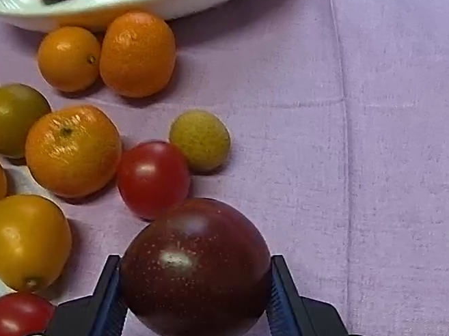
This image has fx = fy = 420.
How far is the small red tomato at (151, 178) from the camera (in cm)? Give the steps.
Real span ≈ 2.9 cm
Edge pixels: (122, 196), (184, 158)
Span in pixels = √((184 - 122)² + (196 - 158)²) = 73 px
Depth = focal length × real span / span in pixels = 420 × 2.9 / 73 = 16.7 cm
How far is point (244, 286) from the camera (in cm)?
9.9
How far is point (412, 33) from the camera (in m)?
0.23
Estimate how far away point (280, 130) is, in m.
0.20
